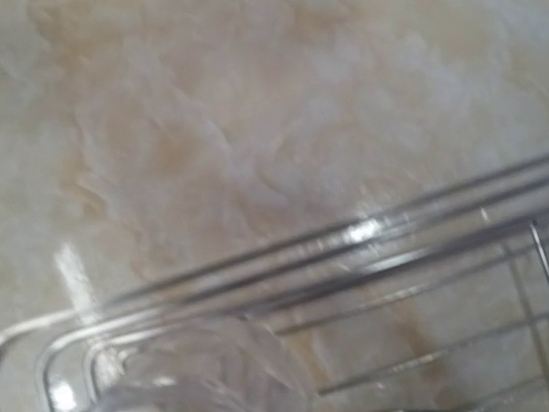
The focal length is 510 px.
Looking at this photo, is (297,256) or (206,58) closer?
(297,256)

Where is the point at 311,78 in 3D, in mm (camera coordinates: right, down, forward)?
(19, -66, 262)

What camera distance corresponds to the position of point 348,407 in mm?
230

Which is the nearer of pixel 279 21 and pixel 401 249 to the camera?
pixel 401 249

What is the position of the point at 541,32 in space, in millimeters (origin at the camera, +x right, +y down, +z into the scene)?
(150, -97, 262)

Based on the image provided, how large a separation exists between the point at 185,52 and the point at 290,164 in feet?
0.28

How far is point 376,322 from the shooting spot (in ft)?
0.78

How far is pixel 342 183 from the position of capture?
25.1cm

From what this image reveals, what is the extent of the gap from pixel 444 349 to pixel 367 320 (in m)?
0.04

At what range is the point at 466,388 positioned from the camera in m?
0.23

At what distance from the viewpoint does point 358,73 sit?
262 millimetres

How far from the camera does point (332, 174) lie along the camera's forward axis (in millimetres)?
252

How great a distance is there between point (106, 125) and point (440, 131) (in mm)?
174

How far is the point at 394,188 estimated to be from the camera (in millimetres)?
249

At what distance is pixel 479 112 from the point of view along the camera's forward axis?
10.02 inches

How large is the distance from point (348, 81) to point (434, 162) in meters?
0.06
